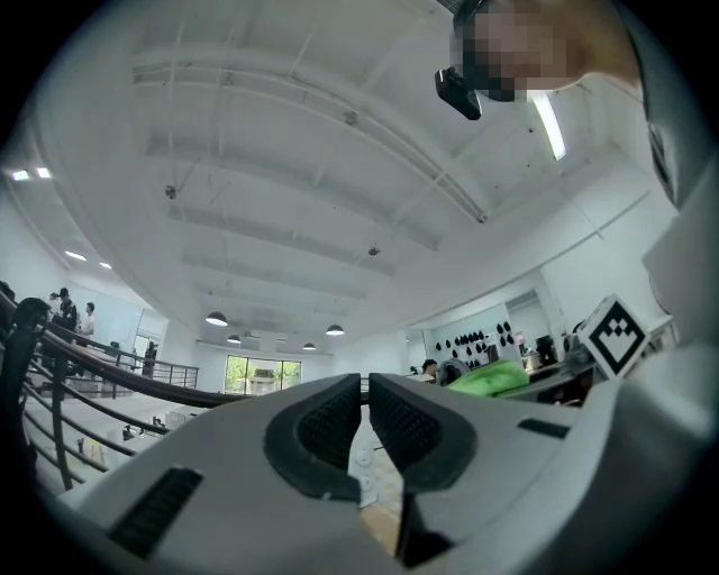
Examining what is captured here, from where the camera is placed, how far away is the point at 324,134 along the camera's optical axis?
163.6 centimetres

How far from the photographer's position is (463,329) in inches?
174.71

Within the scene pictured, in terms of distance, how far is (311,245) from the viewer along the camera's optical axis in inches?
133.67

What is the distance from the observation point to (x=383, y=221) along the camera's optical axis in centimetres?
289.0

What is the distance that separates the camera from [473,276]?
287.5 centimetres

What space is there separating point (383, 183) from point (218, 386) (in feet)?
24.251

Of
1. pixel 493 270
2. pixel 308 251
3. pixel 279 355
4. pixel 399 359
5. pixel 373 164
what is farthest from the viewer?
pixel 279 355

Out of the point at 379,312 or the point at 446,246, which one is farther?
the point at 379,312

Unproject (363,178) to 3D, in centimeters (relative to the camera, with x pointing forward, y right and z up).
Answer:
(223.5, 4.2, 160.5)

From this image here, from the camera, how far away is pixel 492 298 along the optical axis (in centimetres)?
329.0

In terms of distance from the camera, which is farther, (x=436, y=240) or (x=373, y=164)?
(x=436, y=240)

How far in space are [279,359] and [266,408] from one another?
21.428ft

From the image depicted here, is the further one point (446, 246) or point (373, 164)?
point (446, 246)

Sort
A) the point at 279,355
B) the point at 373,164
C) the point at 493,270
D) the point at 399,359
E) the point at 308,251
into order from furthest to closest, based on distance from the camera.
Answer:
1. the point at 279,355
2. the point at 399,359
3. the point at 308,251
4. the point at 493,270
5. the point at 373,164

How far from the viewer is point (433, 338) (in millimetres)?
5189

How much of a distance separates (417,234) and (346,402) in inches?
142.01

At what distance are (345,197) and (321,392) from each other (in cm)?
287.6

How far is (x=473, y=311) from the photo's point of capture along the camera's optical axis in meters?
4.024

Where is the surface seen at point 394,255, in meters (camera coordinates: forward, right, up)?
(3.870, 0.803, 0.736)

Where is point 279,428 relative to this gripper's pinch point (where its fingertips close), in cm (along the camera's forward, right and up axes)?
(-6.3, -3.7, 0.2)

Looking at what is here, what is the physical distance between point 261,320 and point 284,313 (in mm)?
1023

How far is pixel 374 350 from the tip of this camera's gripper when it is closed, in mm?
5243

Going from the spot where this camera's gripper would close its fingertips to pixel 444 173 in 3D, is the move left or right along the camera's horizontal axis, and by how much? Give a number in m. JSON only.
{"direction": "right", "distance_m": 1.153}

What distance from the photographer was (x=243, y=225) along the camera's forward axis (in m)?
2.755

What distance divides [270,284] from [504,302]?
6143 mm

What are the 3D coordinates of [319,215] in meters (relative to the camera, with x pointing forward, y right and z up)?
(2.791, -0.717, 1.263)

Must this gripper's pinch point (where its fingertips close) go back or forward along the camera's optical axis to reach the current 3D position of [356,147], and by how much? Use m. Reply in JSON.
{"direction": "forward", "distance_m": 1.707}
